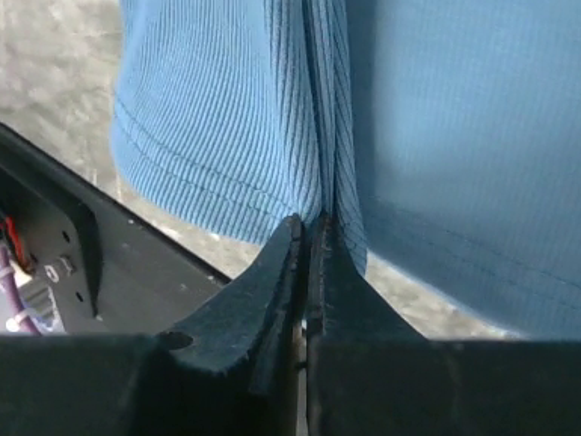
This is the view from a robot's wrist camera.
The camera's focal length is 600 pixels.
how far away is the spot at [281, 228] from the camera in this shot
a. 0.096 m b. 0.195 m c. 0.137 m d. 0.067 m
c.

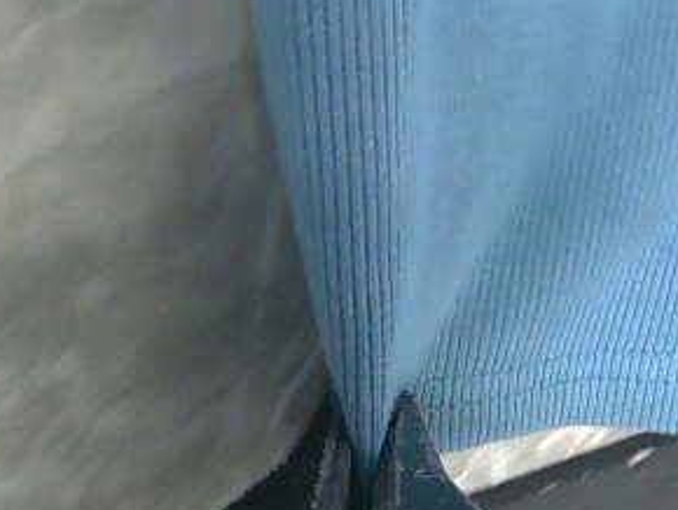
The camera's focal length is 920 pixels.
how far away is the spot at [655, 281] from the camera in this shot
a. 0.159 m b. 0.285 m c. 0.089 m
a.

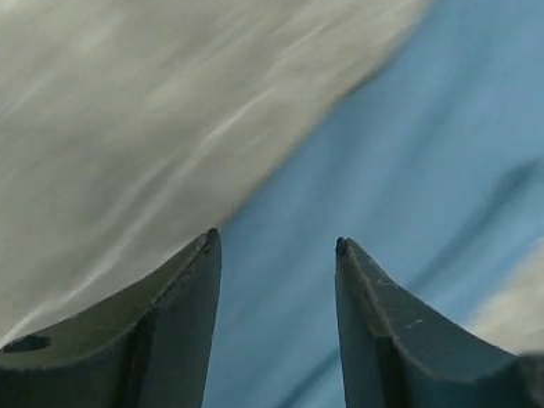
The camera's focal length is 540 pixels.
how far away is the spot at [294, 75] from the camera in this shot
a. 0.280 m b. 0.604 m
a.

